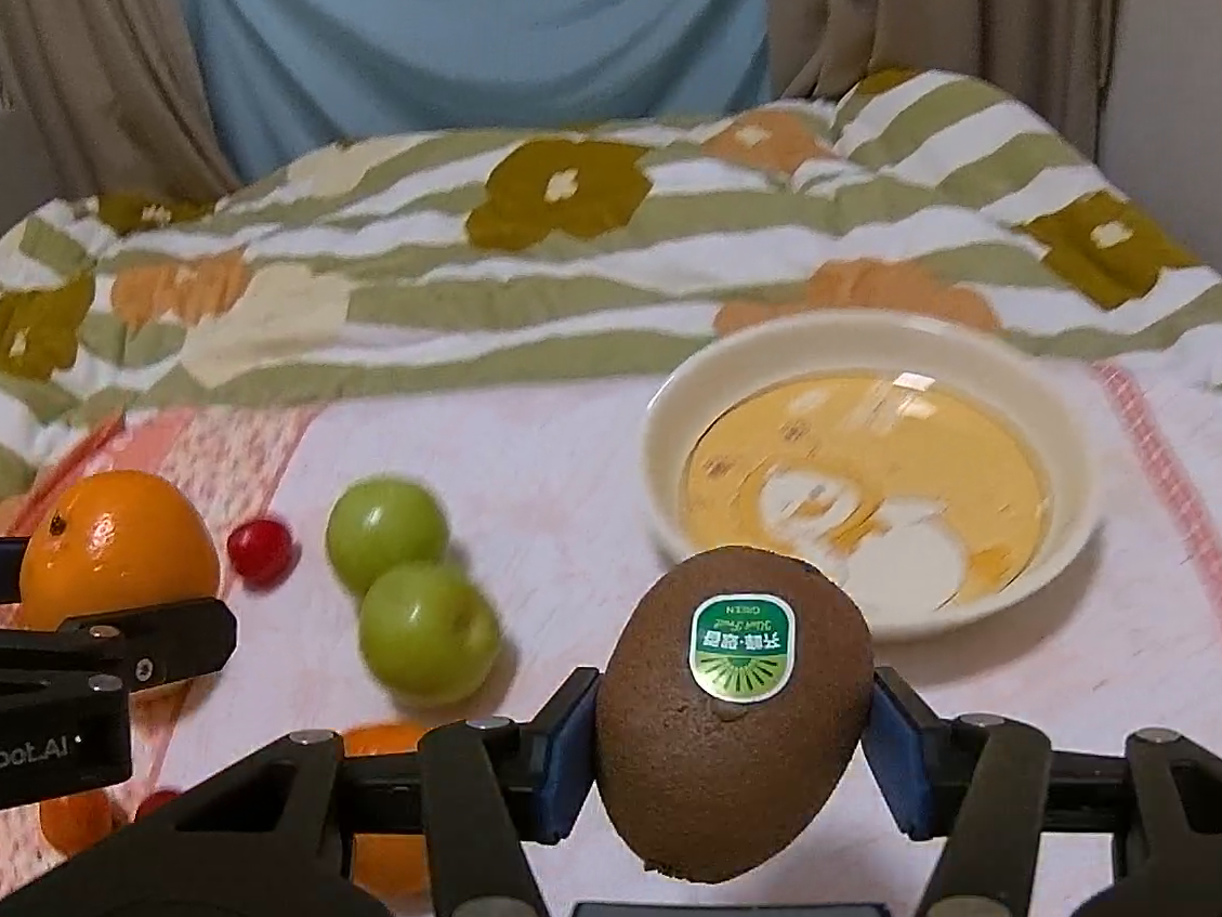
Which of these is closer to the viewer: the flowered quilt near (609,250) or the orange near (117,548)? the orange
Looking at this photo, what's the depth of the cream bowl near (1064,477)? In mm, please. 334mm
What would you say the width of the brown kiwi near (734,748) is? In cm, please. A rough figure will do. 4cm
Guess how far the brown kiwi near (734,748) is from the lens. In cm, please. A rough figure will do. 12cm
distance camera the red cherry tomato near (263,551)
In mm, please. 331mm
